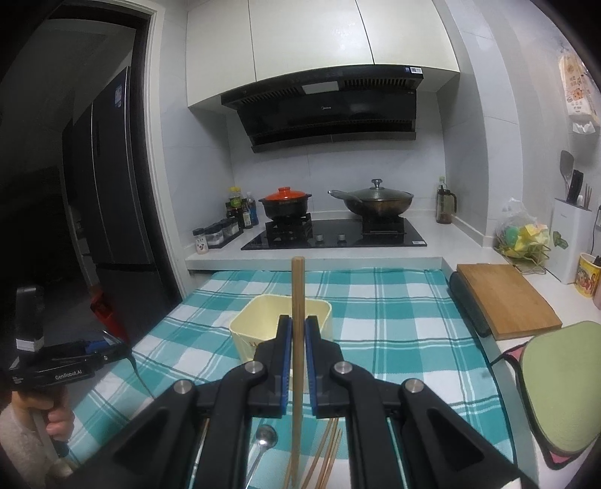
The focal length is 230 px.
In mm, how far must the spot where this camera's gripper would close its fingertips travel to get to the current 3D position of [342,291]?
555

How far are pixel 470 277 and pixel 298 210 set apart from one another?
751 millimetres

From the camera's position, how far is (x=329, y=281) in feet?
2.384

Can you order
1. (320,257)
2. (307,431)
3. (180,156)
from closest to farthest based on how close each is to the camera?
(307,431), (320,257), (180,156)

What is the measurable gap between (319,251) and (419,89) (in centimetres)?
105.0

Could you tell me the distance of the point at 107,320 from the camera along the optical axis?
1317 millimetres

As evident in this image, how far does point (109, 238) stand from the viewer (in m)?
1.005

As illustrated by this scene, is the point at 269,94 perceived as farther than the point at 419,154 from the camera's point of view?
No

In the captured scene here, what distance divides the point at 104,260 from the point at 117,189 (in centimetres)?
57.3

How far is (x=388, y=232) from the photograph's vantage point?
90.3cm

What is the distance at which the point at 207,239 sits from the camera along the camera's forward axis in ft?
3.285

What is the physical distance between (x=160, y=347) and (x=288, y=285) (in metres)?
0.433

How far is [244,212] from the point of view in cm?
128.1

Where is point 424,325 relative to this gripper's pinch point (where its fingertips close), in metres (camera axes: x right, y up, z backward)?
(0.297, -0.116, -0.336)

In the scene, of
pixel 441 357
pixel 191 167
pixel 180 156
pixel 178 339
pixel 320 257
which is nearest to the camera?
pixel 441 357

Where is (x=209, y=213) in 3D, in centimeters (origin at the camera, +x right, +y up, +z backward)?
(-44.4, 23.7, -111.0)

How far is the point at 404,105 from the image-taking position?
80.4 centimetres

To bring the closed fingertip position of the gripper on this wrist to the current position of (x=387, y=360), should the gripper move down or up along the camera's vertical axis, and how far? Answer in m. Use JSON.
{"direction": "down", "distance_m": 0.159}

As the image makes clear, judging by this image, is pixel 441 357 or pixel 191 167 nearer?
pixel 441 357

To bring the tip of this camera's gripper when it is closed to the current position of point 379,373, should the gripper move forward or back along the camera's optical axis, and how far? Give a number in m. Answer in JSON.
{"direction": "forward", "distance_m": 0.243}

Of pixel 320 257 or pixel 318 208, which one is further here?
pixel 318 208

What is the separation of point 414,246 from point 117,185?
1.346 meters

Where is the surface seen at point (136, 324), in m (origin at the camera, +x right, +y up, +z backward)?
(-1.071, -0.430, -1.237)

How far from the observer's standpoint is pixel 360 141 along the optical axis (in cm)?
108.3

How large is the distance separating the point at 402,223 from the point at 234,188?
2.991 feet

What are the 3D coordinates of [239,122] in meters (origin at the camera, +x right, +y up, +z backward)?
(-0.343, 0.829, -1.189)

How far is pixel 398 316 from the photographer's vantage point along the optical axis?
517 millimetres
